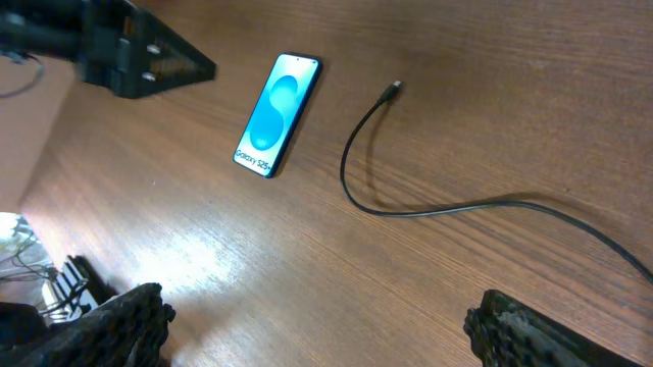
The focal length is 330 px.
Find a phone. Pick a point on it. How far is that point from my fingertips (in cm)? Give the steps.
Where the fingertips would meet: pixel (322, 304), depth: about 9.5 cm
Phone: pixel (296, 69), depth: about 42.4 cm
Ahead = object depth - fingertip depth = 42.4 - 9.5 = 32.9 cm
Right of the fingertips: about -3.4 cm
Down from the fingertips: about -17.9 cm
Distance = sqrt(ahead^2 + right^2 + down^2) = sqrt(32.9^2 + (-3.4)^2 + (-17.9)^2) = 37.6 cm
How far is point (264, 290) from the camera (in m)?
0.38
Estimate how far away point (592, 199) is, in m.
0.25
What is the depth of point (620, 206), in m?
0.24
